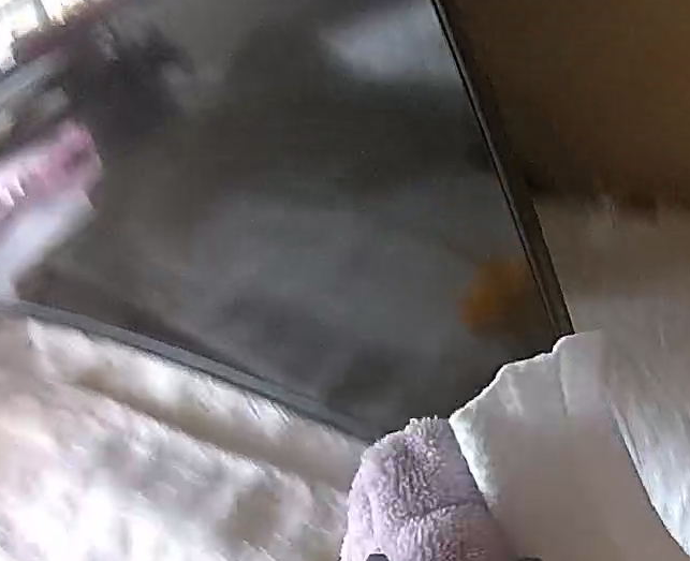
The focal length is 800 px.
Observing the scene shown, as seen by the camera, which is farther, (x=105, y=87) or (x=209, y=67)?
(x=105, y=87)

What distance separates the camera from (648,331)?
30.8cm

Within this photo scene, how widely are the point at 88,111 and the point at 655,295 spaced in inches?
9.15

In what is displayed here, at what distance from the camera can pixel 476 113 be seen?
0.168 meters

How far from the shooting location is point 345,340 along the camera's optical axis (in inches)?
11.54

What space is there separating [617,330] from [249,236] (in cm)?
15.4

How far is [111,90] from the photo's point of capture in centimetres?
26.7

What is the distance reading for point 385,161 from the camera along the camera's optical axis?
20.2 centimetres

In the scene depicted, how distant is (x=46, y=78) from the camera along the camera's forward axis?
0.293 m

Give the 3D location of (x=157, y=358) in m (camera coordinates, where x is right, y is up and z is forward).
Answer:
(-0.123, -0.049, 0.511)

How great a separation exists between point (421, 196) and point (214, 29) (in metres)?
0.072

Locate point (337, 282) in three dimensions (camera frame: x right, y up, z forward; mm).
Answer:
(-3, -1, 266)

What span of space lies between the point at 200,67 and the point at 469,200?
0.294 feet

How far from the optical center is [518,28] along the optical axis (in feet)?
1.020

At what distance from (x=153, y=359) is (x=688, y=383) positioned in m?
0.343

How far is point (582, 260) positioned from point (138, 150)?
0.182 m

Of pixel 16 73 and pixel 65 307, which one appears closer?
pixel 16 73

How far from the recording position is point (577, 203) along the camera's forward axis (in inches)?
12.91

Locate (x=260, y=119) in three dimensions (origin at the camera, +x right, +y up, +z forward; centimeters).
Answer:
(-2.5, 4.6, 22.4)

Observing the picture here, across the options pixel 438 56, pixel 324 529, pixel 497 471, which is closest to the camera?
pixel 497 471

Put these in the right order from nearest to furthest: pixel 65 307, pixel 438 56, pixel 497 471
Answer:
1. pixel 497 471
2. pixel 438 56
3. pixel 65 307

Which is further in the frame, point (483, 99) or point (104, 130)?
point (104, 130)

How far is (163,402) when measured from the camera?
0.499 m
